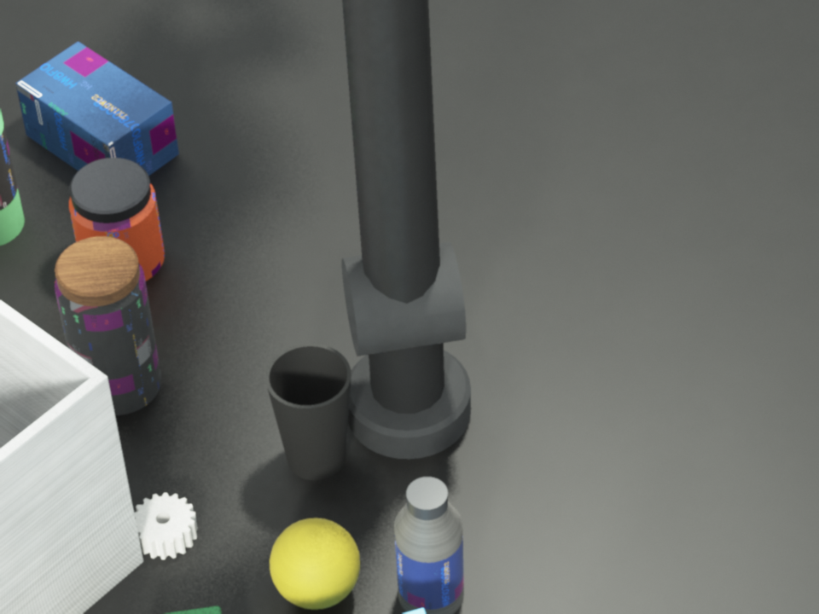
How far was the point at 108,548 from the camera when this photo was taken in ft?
5.727

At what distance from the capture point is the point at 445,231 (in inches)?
79.76

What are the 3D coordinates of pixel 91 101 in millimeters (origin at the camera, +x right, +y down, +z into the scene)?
(-283, -183, 2057)

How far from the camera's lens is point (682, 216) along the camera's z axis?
2030mm

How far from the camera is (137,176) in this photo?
194.8cm

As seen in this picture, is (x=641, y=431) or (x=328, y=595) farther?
(x=641, y=431)

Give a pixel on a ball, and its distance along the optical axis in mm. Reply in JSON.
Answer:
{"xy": [315, 564], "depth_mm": 1711}

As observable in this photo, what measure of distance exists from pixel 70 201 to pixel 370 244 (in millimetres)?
356

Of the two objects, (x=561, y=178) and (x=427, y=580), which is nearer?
(x=427, y=580)

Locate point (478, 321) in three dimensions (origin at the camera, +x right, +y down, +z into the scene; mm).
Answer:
(58, 13, 1952)

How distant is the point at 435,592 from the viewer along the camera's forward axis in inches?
67.73

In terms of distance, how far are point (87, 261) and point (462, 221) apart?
377mm

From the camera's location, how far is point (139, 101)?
2056 mm

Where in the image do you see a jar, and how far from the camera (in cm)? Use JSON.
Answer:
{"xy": [109, 318], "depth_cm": 180.2}

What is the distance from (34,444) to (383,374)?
1.057 ft

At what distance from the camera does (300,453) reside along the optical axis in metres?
1.814

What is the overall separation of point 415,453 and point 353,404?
0.063m

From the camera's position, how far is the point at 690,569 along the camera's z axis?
5.815ft
